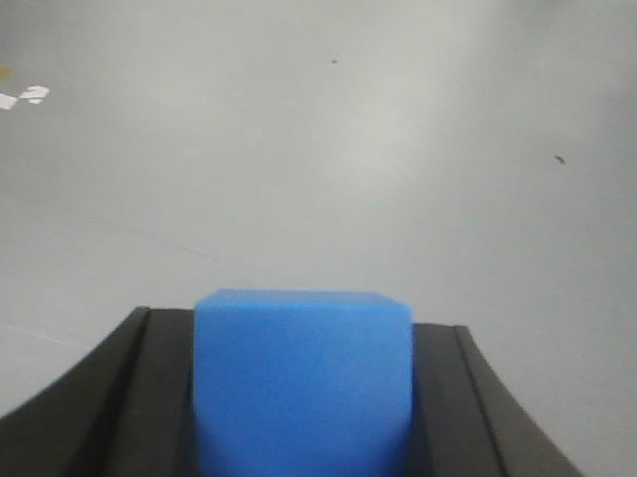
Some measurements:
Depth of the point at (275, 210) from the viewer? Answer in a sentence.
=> The point at (275, 210) has a depth from the camera of 1.488 meters.
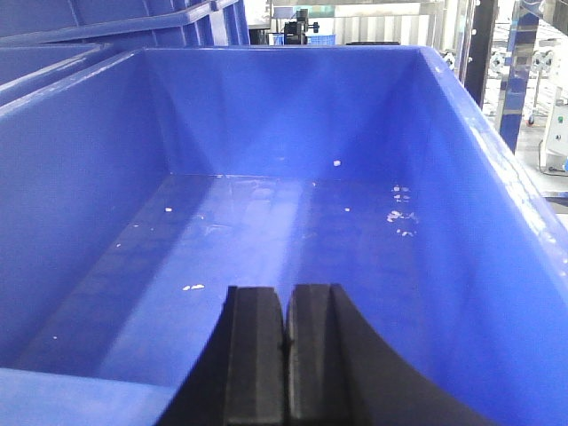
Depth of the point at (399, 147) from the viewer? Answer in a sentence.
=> The point at (399, 147) has a depth from the camera of 0.546 meters.
